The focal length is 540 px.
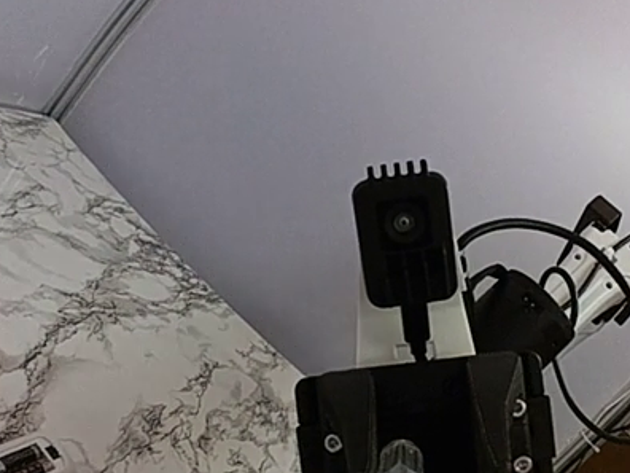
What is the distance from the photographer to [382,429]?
0.193 metres

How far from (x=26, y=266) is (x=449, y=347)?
437mm

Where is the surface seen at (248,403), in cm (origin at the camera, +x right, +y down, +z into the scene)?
(-7.8, 18.8, 59.0)

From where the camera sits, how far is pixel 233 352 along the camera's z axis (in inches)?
26.35

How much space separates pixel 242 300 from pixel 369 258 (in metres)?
0.638

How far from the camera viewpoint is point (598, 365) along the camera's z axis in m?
0.716

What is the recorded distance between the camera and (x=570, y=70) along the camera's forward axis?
70.6cm

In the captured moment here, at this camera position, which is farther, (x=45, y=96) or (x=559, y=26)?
(x=45, y=96)

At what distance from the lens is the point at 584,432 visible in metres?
0.723

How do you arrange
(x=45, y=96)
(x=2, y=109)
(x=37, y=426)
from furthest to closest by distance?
1. (x=45, y=96)
2. (x=2, y=109)
3. (x=37, y=426)

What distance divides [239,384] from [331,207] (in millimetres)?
299

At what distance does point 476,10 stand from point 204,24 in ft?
1.401

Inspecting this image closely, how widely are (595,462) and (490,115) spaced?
1836 millimetres

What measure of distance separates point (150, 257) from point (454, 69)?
0.505 metres

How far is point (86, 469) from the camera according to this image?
348 millimetres

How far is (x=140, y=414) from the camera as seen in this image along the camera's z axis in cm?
44.6

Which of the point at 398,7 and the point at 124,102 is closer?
the point at 398,7

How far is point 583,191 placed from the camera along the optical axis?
71.3 cm

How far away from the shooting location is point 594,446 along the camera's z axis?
0.704 m

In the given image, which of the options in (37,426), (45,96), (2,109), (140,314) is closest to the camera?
(37,426)

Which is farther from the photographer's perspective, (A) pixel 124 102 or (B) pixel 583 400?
(A) pixel 124 102

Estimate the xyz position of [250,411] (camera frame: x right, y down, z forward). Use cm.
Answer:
(-7.5, 19.4, 57.9)

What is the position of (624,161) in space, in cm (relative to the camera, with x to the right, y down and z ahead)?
(45.5, -11.2, 69.7)
